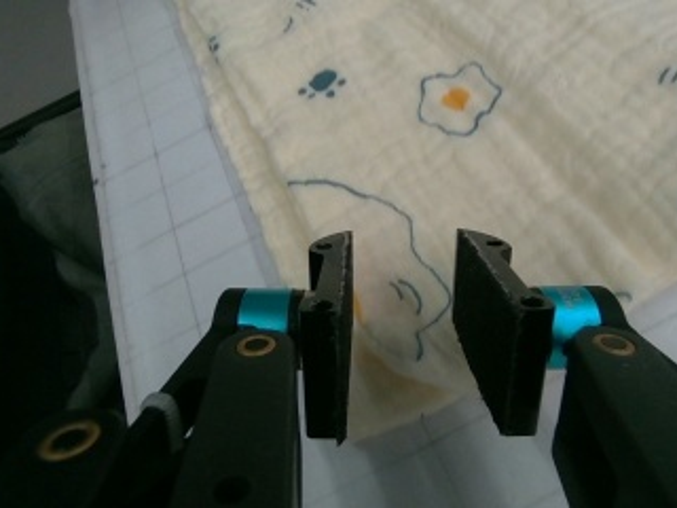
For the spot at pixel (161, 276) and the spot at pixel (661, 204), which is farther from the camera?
the spot at pixel (161, 276)
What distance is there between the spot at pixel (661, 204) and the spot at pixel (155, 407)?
approx. 5.0 inches
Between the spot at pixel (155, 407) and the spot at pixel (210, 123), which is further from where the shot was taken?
the spot at pixel (210, 123)
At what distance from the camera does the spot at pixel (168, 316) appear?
approx. 5.7 inches
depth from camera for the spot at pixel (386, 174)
approx. 5.7 inches
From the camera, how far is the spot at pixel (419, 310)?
approx. 4.8 inches
